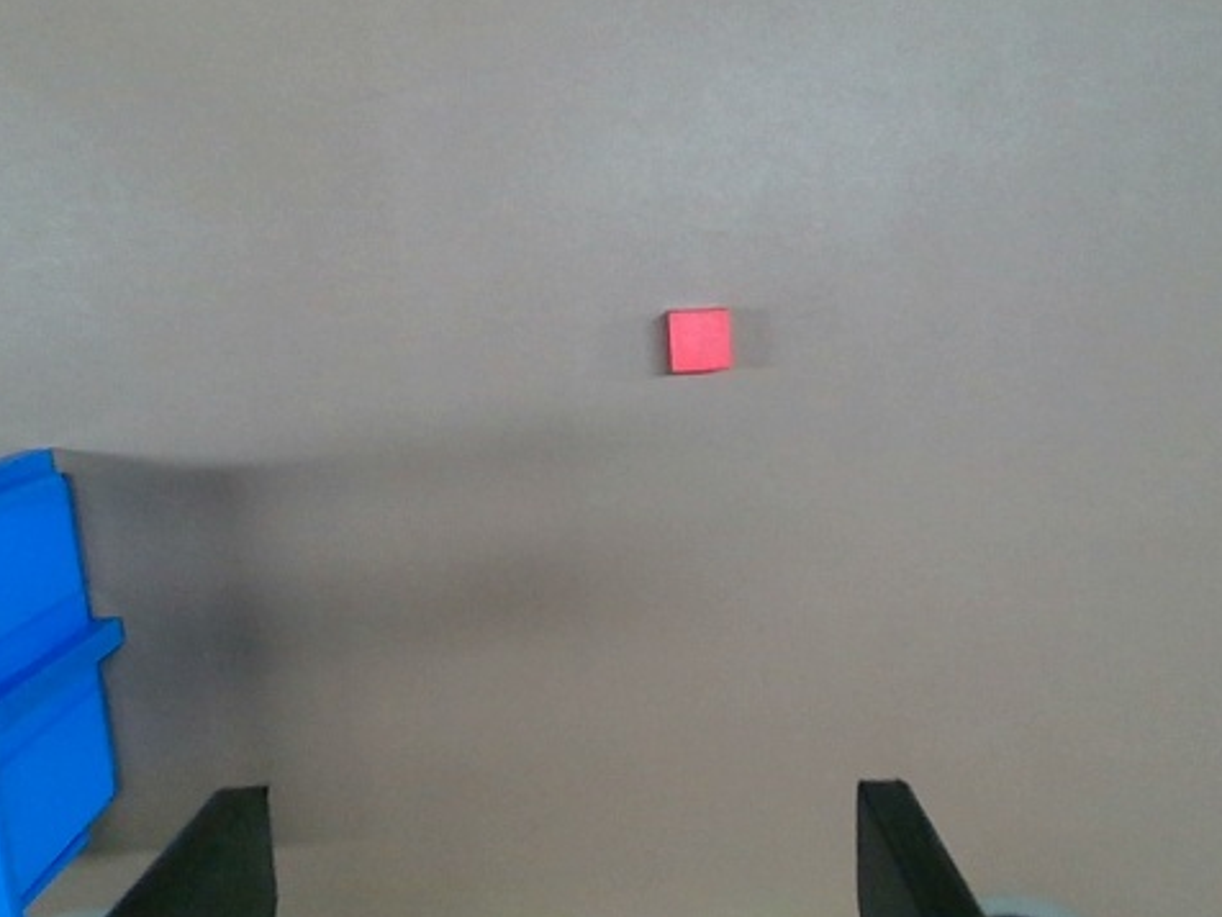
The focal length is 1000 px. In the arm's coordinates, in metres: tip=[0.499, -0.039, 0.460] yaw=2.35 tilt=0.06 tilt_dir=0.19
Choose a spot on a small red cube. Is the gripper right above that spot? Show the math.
Small red cube: at (697, 332)
Where the gripper would land: (630, 415)
Offset right in the picture ≈ 0.040 m
Offset up in the picture ≈ 0.053 m
Picture right, in the arm's axes = (cos(yaw), sin(yaw)) = (cos(2.35), sin(2.35)) = (-0.703, 0.711)
Picture up, in the arm's axes = (-sin(yaw), cos(yaw)) = (-0.711, -0.703)
Move = offset right × picture right + offset up × picture up = 0.040 × (-0.703, 0.711) + 0.053 × (-0.711, -0.703) = (-0.066, -0.009) m
Goal = tip + move = (0.499, -0.039) + (-0.066, -0.009) = (0.433, -0.048) m
Length of the move = √((-0.066)² + (-0.009)²) = 0.067 m
Lined up (within 0.02 m)? 0.067 ≥ 0.02, so no
